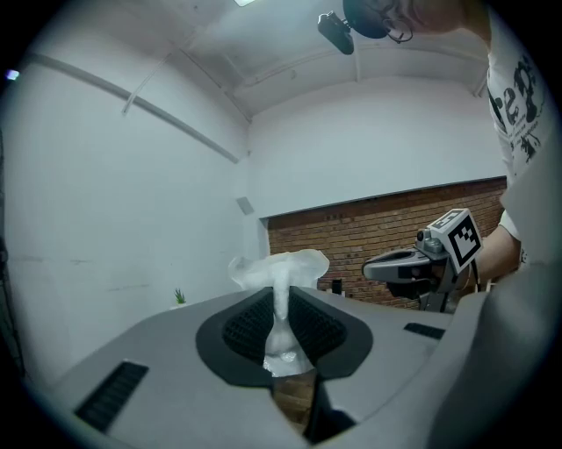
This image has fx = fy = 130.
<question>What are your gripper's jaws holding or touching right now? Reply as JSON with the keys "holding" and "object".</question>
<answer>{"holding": true, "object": "crumpled white tissue-like material"}</answer>
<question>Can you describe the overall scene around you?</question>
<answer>You are in a room with tall white walls and a section of brick wall at the back. A person in a white shirt with dark lettering stands on the right, near another gripper-like device with a black-and-white square marker on it. A small bit of green plant shows on the left.</answer>
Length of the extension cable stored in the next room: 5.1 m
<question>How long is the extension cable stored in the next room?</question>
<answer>The extension cable is 5.1 m long.</answer>
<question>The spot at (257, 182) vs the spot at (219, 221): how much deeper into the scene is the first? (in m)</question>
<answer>around 0.44 m</answer>
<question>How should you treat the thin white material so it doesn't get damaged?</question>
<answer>Grip it lightly and avoid tearing it.</answer>
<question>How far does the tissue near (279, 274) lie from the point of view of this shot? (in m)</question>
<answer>around 0.12 m</answer>
